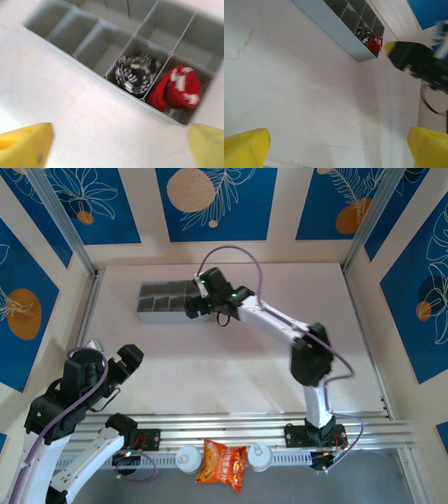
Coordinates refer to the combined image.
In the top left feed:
**In the direction the gripper is pointing, how far off is the red sock located at (179, 87)?**
Looking down the gripper's axis, the fingertips are behind the red sock located at (179, 87) by 81 millimetres.

**Is the robot's tool lined up with the red sock located at (179, 87), allowing 40 millimetres of error?**
No.

**side-to-side offset of the black-and-white striped sock located at (136, 74) from fingertips**
Measured sideways from the fingers, the position of the black-and-white striped sock located at (136, 74) is 21 millimetres to the right.

